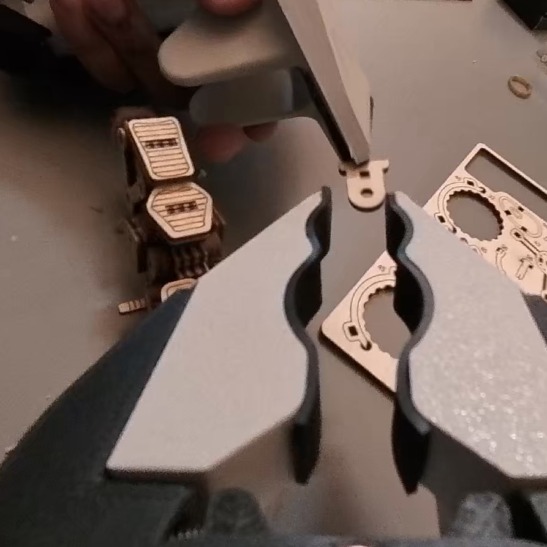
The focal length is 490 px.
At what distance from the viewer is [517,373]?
0.073m

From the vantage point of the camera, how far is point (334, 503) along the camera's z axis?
161mm

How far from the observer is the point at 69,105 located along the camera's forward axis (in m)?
0.228

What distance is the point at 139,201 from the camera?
0.171 meters

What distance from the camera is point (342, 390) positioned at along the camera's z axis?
181 millimetres

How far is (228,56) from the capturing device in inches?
6.31

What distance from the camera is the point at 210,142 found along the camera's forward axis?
0.630ft

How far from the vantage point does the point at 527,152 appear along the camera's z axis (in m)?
0.279

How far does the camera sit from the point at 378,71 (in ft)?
0.956
